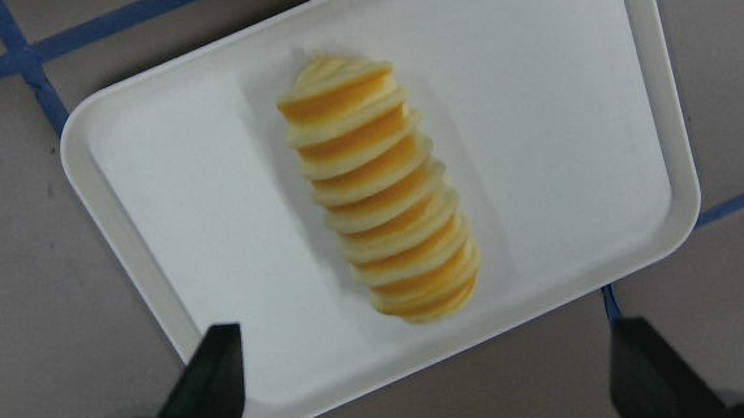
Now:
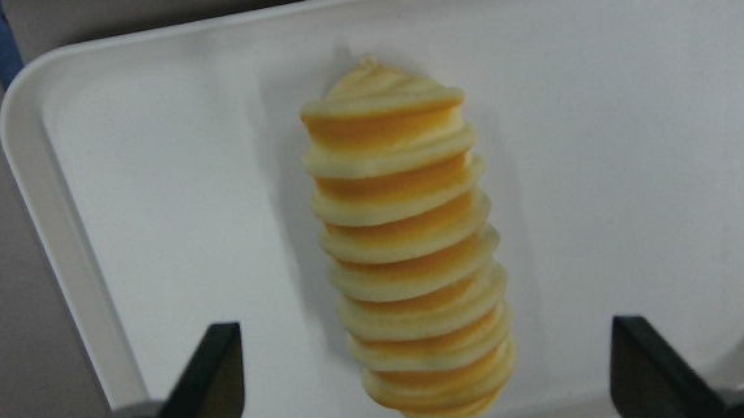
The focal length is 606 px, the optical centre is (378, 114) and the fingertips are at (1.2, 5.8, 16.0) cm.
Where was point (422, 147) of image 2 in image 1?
[366, 108]
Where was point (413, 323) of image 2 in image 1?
[392, 242]
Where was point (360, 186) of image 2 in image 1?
[329, 146]
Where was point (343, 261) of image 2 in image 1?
[331, 206]
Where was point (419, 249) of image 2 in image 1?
[382, 184]
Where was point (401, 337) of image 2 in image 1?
[386, 255]
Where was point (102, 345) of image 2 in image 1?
[168, 316]
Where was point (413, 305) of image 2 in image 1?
[388, 228]
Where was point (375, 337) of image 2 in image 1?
[368, 260]
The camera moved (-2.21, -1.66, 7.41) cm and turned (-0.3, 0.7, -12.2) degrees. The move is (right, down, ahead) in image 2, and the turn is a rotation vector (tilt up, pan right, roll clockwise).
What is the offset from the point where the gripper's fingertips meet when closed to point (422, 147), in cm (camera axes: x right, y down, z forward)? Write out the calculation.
Match in image 1: (366, 108)
Lens distortion: small
Without the rotation = (366, 108) rotated by (0.3, -0.7, 12.2) degrees = (361, 102)
Shift in x = 361 − 422 = -61 px
Pixels from centre = 361 − 378 = -17 px
Depth = (focal length × move right − pixels from centre × move ahead) ÷ shift = (606 × (-2.21) − (-17) × 7.41) ÷ (-61) = (-1339.26 − (-125.97)) ÷ (-61) = -1213.29 ÷ (-61) = 19.9 cm
Right of the camera = (x − centre x) × depth ÷ focal length = (422 − 378) × 19.9 ÷ 606 = 1.4 cm
Down from the camera = (y − centre y) × depth ÷ focal length = (147 − 114) × 19.9 ÷ 606 = 1.1 cm
From the fingertips = (right, down, depth) − fingertips = (1.4, 1.1, 19.9) − (1.2, 5.8, 16.0) = (0.2, -4.7, 3.9) cm
Between the fingers? no
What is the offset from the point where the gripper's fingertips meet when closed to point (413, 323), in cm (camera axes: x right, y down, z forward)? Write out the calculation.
Match in image 1: (392, 242)
Lens distortion: small
Without the rotation = (392, 242) rotated by (0.3, -0.7, 12.2) degrees = (358, 238)
Shift in y = 238 − 323 = -85 px
Pixels from centre = 238 − 114 = 124 px
Depth = (focal length × move down − pixels from centre × move ahead) ÷ shift = (606 × (-1.66) − 124 × 7.41) ÷ (-85) = (-1005.96 − 918.84) ÷ (-85) = -1924.8 ÷ (-85) = 22.6 cm
Right of the camera = (x − centre x) × depth ÷ focal length = (413 − 378) × 22.6 ÷ 606 = 1.3 cm
Down from the camera = (y − centre y) × depth ÷ focal length = (323 − 114) × 22.6 ÷ 606 = 7.8 cm
From the fingertips = (right, down, depth) − fingertips = (1.3, 7.8, 22.6) − (1.2, 5.8, 16.0) = (0.1, 2.0, 6.6) cm
Between the fingers? no
